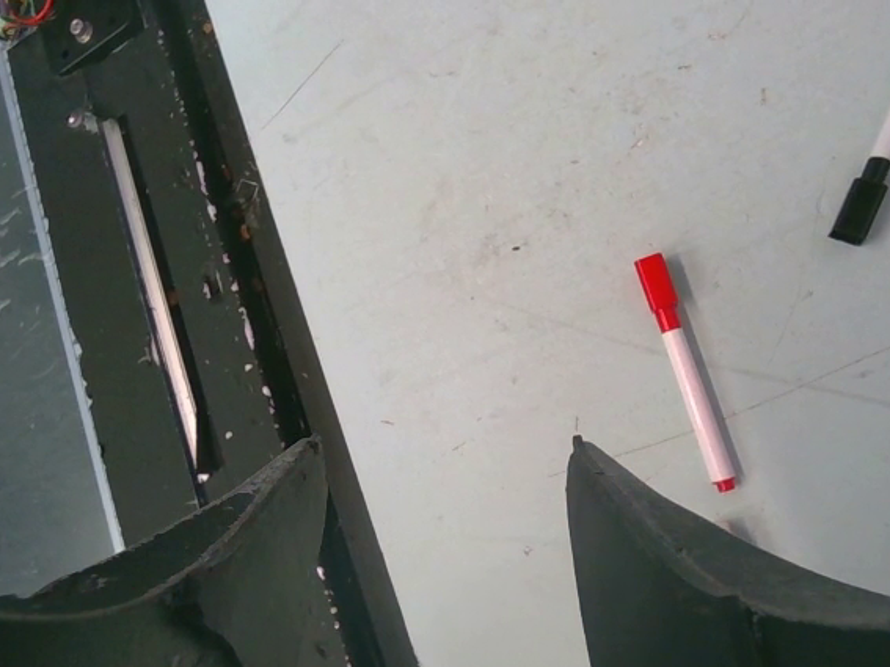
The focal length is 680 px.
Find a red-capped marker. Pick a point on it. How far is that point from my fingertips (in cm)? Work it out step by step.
Where the fingertips would meet: at (444, 454), depth: about 14.9 cm
Red-capped marker: at (655, 281), depth: about 29.0 cm
Forward = object depth - fingertip depth = 29.0 - 14.9 = 14.1 cm
Right of the fingertips: about 8.9 cm
Down from the fingertips: about -5.8 cm
Straight-line distance = sqrt(forward^2 + right^2 + down^2) = sqrt(14.1^2 + 8.9^2 + (-5.8)^2) = 17.7 cm
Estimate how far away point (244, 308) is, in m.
0.374
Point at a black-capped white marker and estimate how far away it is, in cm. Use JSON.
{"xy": [868, 189], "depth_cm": 26.7}
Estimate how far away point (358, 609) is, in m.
0.341
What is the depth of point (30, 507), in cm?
41.4
